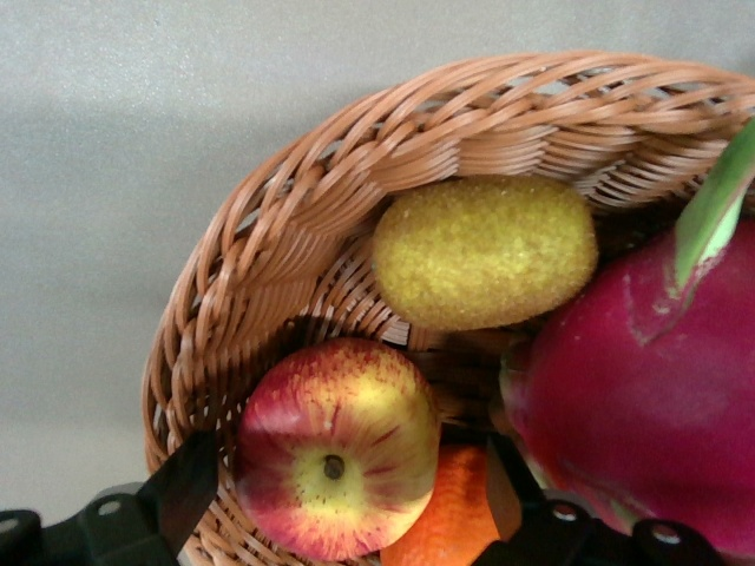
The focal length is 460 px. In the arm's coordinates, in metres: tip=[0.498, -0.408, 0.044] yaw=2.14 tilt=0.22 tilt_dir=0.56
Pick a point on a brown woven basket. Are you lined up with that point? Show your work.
Brown woven basket: pixel (283, 225)
Spot straight below the gripper: (352, 460)
Error right in the picture ≈ -0.012 m
Error up in the picture ≈ 0.089 m
Picture right, in the arm's axes = (cos(yaw), sin(yaw)) = (cos(2.14), sin(2.14)) = (-0.539, 0.842)
Picture up, in the arm's axes = (-sin(yaw), cos(yaw)) = (-0.842, -0.539)
Move = error right · picture right + error up · picture up = -0.012 · (-0.539, 0.842) + 0.089 · (-0.842, -0.539) = (-0.068, -0.058) m
New position = tip + move = (0.498, -0.408) + (-0.068, -0.058) = (0.430, -0.466) m
Distance to move = √((-0.068)² + (-0.058)²) = 0.089 m
Lined up (within 0.02 m)? 0.089 ≥ 0.02, so no
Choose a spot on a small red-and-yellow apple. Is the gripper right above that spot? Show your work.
Small red-and-yellow apple: pixel (333, 447)
Spot straight below the gripper: (352, 460)
Error right in the picture ≈ -0.004 m
Error up in the picture ≈ 0.022 m
Picture right, in the arm's axes = (cos(yaw), sin(yaw)) = (cos(2.14), sin(2.14)) = (-0.539, 0.842)
Picture up, in the arm's axes = (-sin(yaw), cos(yaw)) = (-0.842, -0.539)
Move = error right · picture right + error up · picture up = -0.004 · (-0.539, 0.842) + 0.022 · (-0.842, -0.539) = (-0.016, -0.015) m
New position = tip + move = (0.498, -0.408) + (-0.016, -0.015) = (0.482, -0.423) m
Distance to move = √((-0.016)² + (-0.015)²) = 0.022 m
Lined up (within 0.02 m)? 0.022 ≥ 0.02, so no
